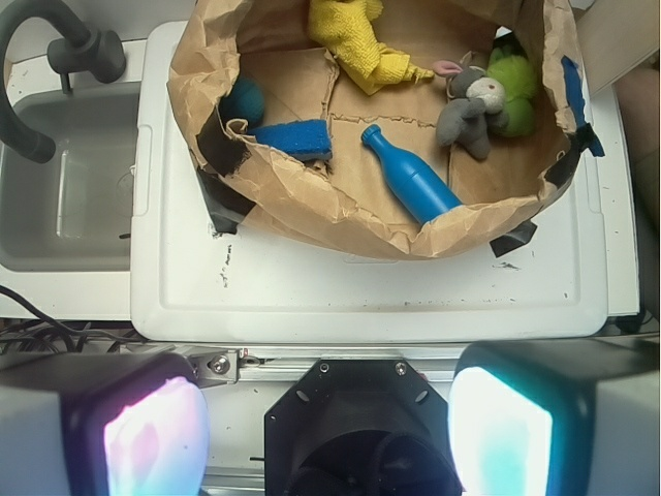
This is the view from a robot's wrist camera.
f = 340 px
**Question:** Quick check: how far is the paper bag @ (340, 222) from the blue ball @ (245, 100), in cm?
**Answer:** 15.5 cm.

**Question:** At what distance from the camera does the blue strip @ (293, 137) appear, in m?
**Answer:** 0.258 m.

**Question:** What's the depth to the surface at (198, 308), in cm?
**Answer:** 28.6 cm.

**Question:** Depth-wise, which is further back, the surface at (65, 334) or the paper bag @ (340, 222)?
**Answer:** The surface at (65, 334).

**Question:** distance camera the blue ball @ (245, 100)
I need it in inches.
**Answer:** 10.2 in.

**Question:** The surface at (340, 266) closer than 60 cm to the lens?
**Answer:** Yes.

